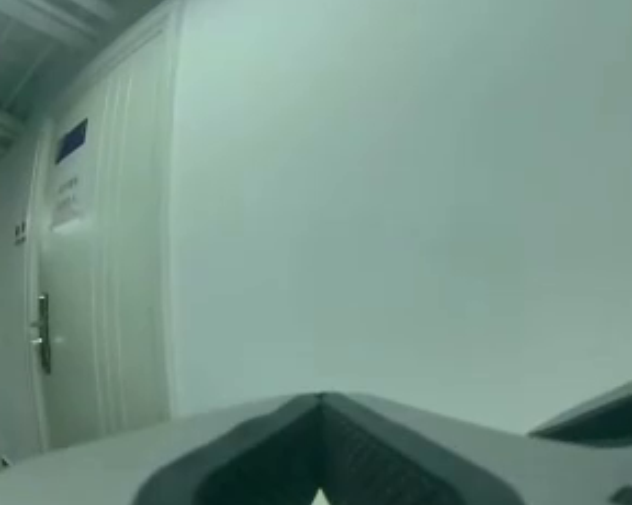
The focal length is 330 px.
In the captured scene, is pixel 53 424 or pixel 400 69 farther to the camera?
pixel 53 424

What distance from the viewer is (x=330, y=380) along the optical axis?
20.18 inches

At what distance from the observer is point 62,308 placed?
0.948 m

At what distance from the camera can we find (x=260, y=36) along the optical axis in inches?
24.92

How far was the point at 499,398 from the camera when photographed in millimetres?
403

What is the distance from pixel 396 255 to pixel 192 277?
42.1 cm

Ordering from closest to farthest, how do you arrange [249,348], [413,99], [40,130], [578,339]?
[578,339]
[413,99]
[249,348]
[40,130]

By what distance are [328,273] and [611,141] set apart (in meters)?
0.462

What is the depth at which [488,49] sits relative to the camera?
0.427 m

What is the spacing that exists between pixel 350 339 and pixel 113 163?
83.2 centimetres

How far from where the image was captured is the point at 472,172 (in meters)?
0.437

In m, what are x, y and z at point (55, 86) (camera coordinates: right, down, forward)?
(-1.226, -0.761, 1.196)

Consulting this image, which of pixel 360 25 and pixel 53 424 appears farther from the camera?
pixel 53 424

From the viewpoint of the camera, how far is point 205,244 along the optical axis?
65.4 cm

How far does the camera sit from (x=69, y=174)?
99.8 cm

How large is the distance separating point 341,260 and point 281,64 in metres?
0.411

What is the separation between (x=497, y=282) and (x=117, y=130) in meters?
1.035

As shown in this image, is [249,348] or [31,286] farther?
[31,286]

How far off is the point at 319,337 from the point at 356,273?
0.121 meters

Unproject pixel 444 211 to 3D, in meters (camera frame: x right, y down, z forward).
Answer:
(0.184, -0.057, 0.453)

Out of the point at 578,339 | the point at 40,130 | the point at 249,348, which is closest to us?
the point at 578,339

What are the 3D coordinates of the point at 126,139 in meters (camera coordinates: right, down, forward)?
(-0.543, -0.317, 0.831)

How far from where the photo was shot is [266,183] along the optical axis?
0.594 metres
